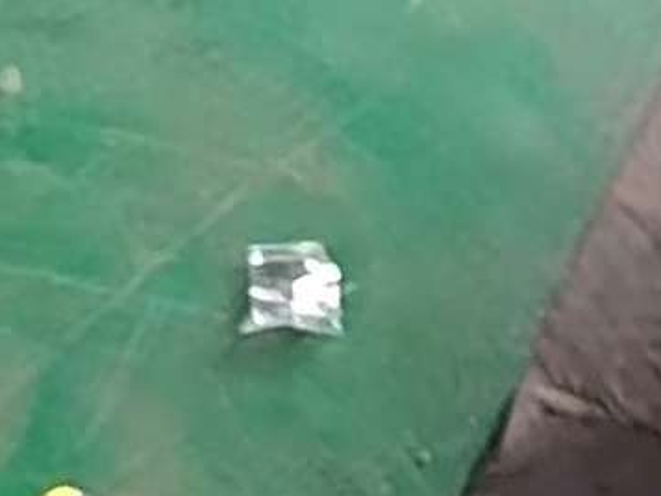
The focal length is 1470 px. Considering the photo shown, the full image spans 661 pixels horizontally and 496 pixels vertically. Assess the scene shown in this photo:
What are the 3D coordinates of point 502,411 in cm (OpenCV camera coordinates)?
(10.0, 9.5, 84.6)

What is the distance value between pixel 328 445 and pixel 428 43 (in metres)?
0.282

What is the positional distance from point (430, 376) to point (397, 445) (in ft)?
0.154

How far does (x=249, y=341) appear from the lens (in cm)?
87.7

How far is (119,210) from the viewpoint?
929 millimetres

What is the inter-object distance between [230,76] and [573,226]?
24.6cm

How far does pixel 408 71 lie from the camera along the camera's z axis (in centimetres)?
95.9

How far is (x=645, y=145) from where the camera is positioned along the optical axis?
92.0cm

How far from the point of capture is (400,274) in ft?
2.928

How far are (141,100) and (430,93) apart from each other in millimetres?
187

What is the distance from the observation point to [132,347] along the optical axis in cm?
88.3

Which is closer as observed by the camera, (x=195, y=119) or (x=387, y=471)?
(x=387, y=471)

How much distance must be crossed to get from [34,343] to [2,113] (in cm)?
16.8

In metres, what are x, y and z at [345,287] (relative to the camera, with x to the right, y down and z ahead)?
(0.009, 0.024, 0.887)

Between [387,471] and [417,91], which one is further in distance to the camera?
[417,91]

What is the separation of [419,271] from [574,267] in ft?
0.311

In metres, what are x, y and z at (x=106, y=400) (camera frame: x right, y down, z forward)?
(-0.130, 0.090, 0.869)

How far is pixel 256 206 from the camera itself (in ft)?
3.024

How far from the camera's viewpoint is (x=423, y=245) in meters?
0.901

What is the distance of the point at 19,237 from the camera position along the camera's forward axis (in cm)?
92.5
